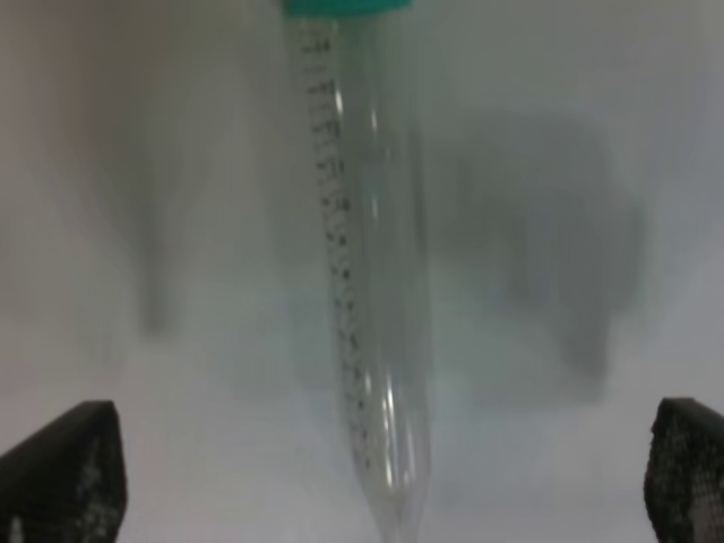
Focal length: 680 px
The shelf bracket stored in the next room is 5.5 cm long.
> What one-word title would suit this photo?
Tube
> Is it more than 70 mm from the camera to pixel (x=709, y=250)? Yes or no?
yes
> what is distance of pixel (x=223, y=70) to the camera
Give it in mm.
around 138 mm
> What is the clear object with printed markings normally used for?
It is normally used for holding and measuring liquid samples.
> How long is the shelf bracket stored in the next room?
5.5 cm
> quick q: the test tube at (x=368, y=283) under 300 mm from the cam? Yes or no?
yes
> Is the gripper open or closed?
The gripper is open.
